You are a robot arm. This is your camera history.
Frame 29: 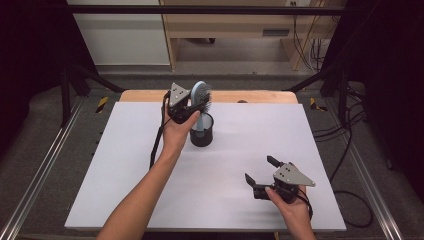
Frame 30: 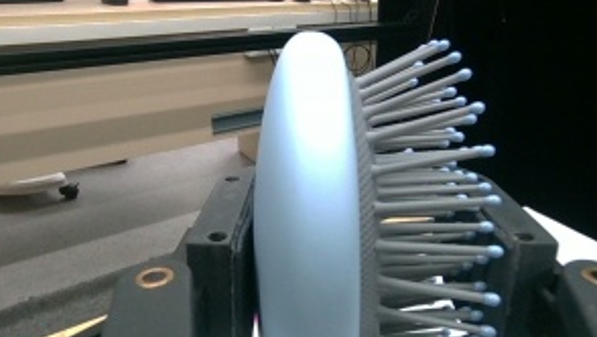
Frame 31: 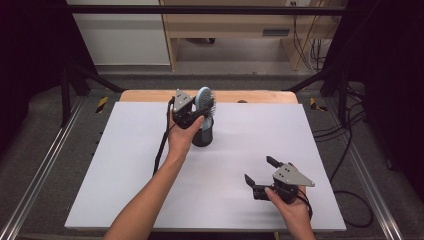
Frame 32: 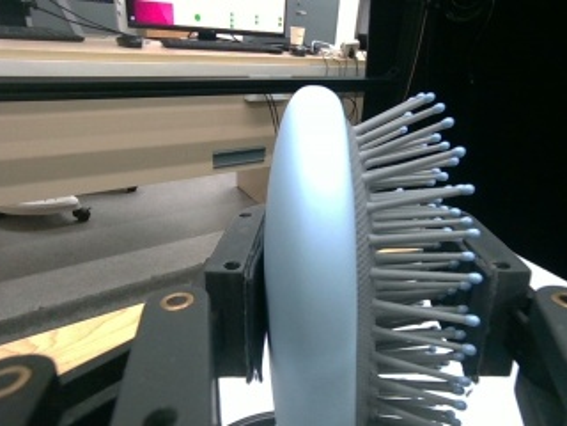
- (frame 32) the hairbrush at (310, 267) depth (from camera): 3 inches
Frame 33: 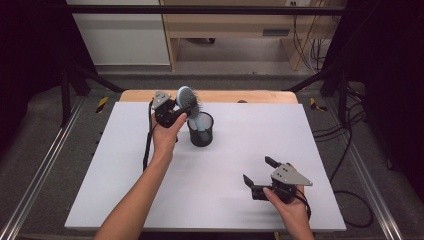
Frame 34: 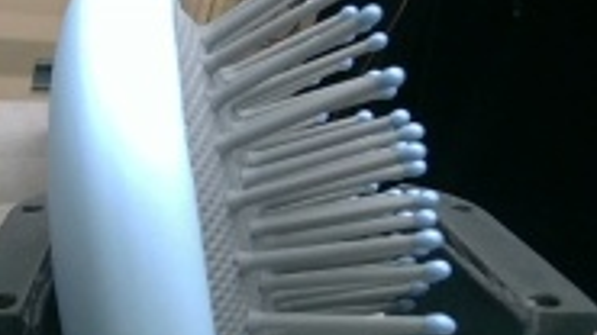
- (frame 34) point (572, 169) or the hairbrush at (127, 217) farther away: point (572, 169)
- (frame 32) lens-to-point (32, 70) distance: 39 inches
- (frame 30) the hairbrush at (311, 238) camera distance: 3 inches
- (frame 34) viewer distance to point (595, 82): 52 inches
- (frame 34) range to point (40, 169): 70 inches
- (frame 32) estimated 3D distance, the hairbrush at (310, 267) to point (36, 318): 55 inches
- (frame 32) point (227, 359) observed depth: 3 inches
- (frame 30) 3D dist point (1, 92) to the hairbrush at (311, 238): 49 inches
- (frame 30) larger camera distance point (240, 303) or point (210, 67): point (210, 67)
